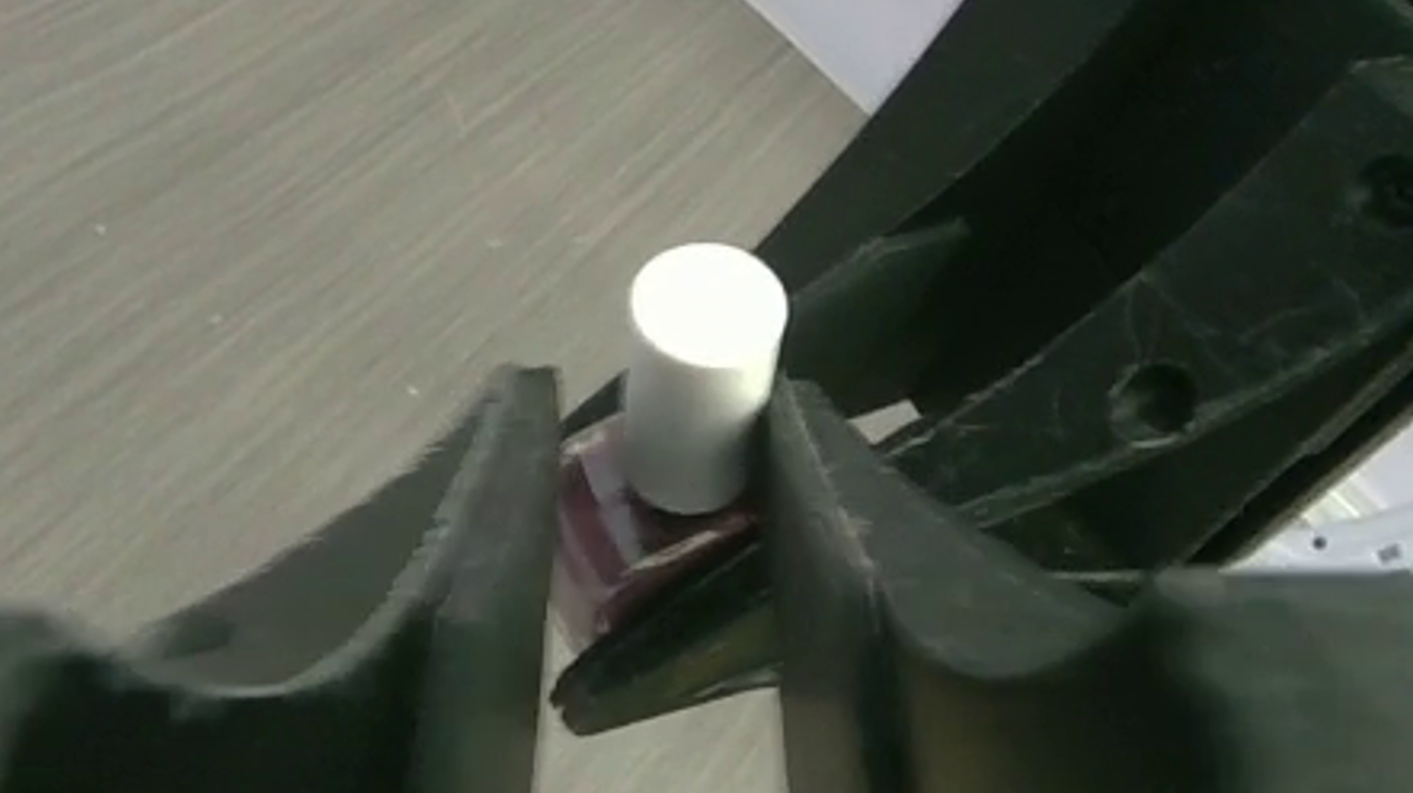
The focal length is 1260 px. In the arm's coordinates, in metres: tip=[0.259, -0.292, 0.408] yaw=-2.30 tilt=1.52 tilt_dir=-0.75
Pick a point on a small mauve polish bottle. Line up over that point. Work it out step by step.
Small mauve polish bottle: pixel (656, 478)
Spot straight below the gripper: (655, 397)
Gap right in the picture ≈ 0.000 m
Gap up in the picture ≈ -0.011 m
Picture right, in the arm's axes = (cos(yaw), sin(yaw)) = (cos(-2.30), sin(-2.30)) = (-0.666, -0.746)
Picture up, in the arm's axes = (-sin(yaw), cos(yaw)) = (0.746, -0.666)
Move = gap right · picture right + gap up · picture up = 0.000 · (-0.666, -0.746) + (-0.011) · (0.746, -0.666) = (-0.008, 0.007) m
Target = tip + move = (0.259, -0.292) + (-0.008, 0.007) = (0.251, -0.285) m
Distance to move = √((-0.008)² + 0.007²) = 0.011 m
Lined up before moving (within 0.02 m)? 0.011 < 0.02, so yes
